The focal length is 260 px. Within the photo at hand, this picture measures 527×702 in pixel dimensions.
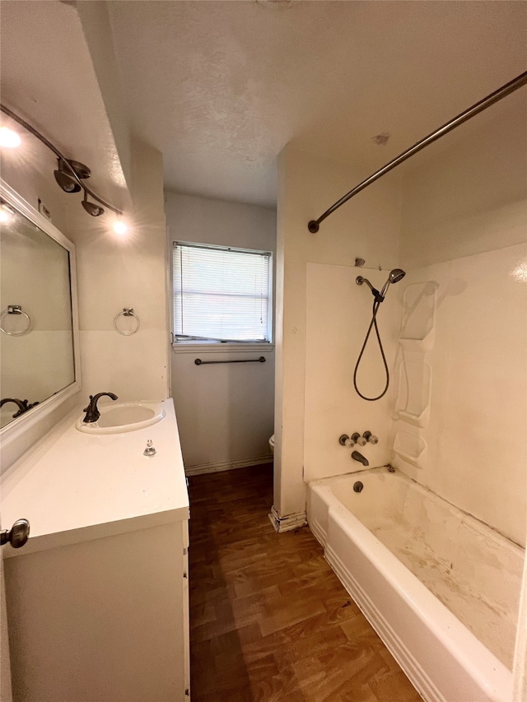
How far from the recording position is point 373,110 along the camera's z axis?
4.40 feet

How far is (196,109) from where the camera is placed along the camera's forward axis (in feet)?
4.40

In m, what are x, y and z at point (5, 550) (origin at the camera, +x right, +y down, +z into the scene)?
(-0.59, 0.45, 0.60)

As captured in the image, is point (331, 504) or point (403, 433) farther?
point (403, 433)

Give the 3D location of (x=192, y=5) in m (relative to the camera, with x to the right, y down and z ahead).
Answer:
(-0.24, -1.17, 0.89)

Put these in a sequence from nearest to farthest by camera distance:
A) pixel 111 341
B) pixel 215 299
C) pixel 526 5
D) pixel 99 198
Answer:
pixel 526 5 < pixel 99 198 < pixel 111 341 < pixel 215 299

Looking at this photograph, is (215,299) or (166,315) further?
(215,299)

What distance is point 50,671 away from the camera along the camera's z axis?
26.4 inches

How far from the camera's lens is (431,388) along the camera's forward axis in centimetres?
171

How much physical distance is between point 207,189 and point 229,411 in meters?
1.94

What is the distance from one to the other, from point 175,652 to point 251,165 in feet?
7.96

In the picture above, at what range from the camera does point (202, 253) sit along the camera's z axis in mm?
2373

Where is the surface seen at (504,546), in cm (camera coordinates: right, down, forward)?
(117, 95, 128)

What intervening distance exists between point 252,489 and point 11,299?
2028 millimetres

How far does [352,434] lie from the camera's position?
6.23 ft

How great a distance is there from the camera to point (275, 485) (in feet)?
6.06

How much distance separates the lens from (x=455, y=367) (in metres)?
1.56

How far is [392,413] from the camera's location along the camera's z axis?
6.59 feet

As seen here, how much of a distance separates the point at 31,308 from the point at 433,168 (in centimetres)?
236

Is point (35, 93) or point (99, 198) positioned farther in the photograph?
point (99, 198)

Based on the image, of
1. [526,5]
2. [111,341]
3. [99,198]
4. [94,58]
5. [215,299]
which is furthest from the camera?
[215,299]

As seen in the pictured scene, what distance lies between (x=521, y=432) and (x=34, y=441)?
2176 millimetres

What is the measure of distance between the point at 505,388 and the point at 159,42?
7.08 ft
